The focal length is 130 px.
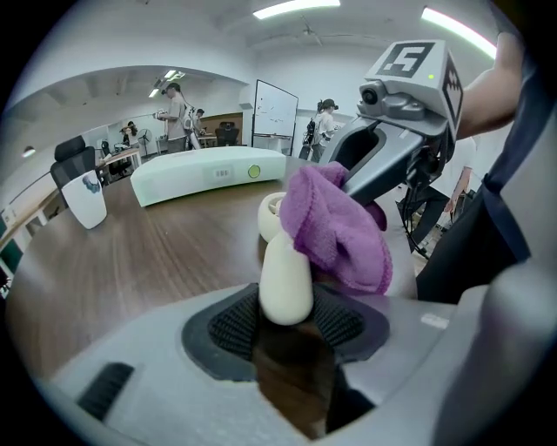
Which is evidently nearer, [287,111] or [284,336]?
[284,336]

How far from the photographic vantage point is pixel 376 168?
0.294ft

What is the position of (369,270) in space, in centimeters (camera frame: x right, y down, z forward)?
(5.6, 3.3, 7.4)

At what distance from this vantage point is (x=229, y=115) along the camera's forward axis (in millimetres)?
3105

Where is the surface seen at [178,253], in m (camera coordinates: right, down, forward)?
(-0.119, 0.039, 0.125)

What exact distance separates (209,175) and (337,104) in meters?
3.158

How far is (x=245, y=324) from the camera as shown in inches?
2.72

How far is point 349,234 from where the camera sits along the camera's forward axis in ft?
0.263

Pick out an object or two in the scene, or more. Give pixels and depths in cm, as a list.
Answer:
- fan [285,277]: 9.0 cm

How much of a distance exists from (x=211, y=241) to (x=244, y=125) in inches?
161.22

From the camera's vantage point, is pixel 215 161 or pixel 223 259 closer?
pixel 223 259

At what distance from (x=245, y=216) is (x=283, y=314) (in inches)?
5.96

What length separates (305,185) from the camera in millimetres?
91

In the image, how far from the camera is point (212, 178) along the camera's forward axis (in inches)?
9.26

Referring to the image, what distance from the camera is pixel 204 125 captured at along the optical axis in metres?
3.554

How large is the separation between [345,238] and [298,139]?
3406 millimetres

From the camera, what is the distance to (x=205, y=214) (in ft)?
0.617

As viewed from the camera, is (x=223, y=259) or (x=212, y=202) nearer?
(x=223, y=259)
